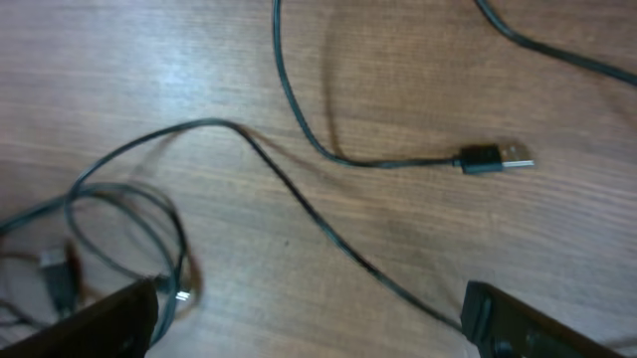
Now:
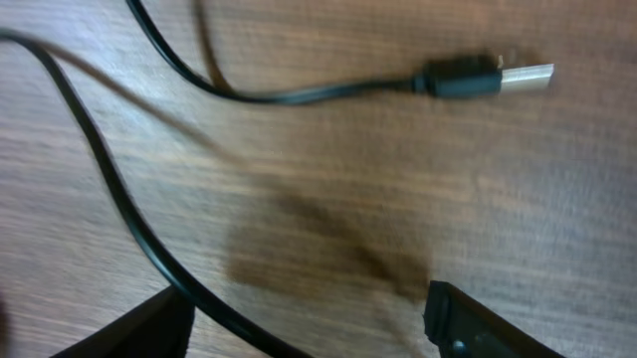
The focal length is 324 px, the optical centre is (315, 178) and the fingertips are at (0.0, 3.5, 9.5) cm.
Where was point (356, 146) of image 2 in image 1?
[418, 192]
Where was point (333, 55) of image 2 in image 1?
[406, 142]
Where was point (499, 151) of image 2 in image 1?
[505, 199]
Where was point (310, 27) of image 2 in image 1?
[393, 125]
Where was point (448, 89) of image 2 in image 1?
[472, 169]
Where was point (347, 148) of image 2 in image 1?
[412, 193]
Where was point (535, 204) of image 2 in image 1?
[528, 231]
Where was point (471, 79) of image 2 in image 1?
[486, 164]
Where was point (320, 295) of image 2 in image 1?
[391, 276]
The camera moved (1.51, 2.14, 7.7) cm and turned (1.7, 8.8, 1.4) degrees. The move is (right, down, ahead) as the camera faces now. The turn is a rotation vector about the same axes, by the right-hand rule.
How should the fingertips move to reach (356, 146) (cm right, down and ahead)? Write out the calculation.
Match in image 1: (418, 192)
Lens distortion: small
Without the rotation = (418, 192) rotated by (-1.7, -8.8, -1.4) degrees = (366, 199)
Shift in y = 199 - 146 = 53 px
Pixels from centre = 199 - 178 = 21 px
Depth = (focal length × move down - pixels from centre × move ahead) / shift = (324 × 2.14 - 21 × 7.7) / 53 = (693.36 - 161.7) / 53 = 531.66 / 53 = 10.0 cm
Right of the camera = (x - centre x) × depth / focal length = (356 - 315) × 10.0 / 324 = 1.3 cm
Down from the camera = (y - centre y) × depth / focal length = (146 - 178) × 10.0 / 324 = -1.0 cm
From the fingertips = (right, down, depth) - fingertips = (1.3, -1.0, 10.0) - (0.0, 3.5, 9.5) = (1.3, -4.5, 0.5) cm
Would the fingertips close on that exact spot? no
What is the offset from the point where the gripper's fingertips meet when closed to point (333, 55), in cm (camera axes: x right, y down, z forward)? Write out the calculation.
Match in image 1: (406, 142)
Lens distortion: small
Without the rotation = (406, 142) rotated by (-1.7, -8.8, -1.4) degrees = (353, 151)
Shift in y = 151 - 55 = 96 px
Pixels from centre = 151 - 178 = -27 px
Depth = (focal length × move down - pixels from centre × move ahead) / shift = (324 × 2.14 - (-27) × 7.7) / 96 = (693.36 - (-207.9)) / 96 = 901.26 / 96 = 9.4 cm
Right of the camera = (x - centre x) × depth / focal length = (333 - 315) × 9.4 / 324 = 0.5 cm
Down from the camera = (y - centre y) × depth / focal length = (55 - 178) × 9.4 / 324 = -3.6 cm
From the fingertips = (right, down, depth) - fingertips = (0.5, -3.6, 9.4) - (0.0, 3.5, 9.5) = (0.5, -7.1, -0.1) cm
Would the fingertips close on that exact spot? no
